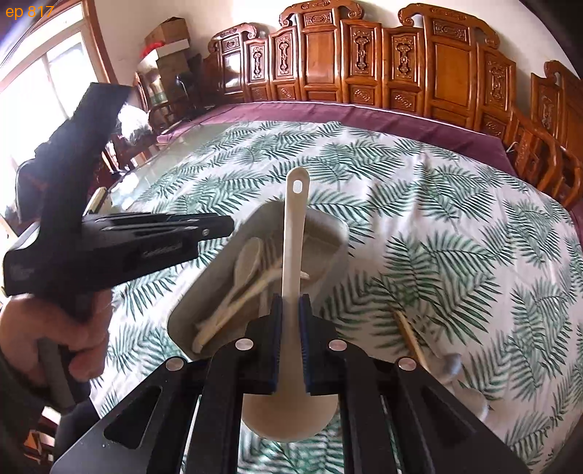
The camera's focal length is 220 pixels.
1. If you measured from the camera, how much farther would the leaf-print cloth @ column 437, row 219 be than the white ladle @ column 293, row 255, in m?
It's 0.157m farther away.
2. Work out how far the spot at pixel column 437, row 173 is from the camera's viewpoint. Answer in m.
Around 0.353m.
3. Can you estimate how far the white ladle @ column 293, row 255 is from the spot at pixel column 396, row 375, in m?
I'd say 0.085m.
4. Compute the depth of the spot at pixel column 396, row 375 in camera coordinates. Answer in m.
0.062m or so.
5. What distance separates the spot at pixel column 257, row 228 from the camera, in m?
0.285m or so.
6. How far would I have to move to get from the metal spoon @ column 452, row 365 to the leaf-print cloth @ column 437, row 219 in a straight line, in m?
Roughly 0.212m in a straight line.
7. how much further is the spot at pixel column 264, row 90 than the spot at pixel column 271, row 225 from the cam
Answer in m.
by 0.914m
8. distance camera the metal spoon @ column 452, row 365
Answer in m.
Its depth is about 0.164m.
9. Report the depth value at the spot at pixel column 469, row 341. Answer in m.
The camera is 0.173m from the spot at pixel column 469, row 341.
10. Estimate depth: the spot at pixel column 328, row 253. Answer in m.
The spot at pixel column 328, row 253 sits about 0.280m away.
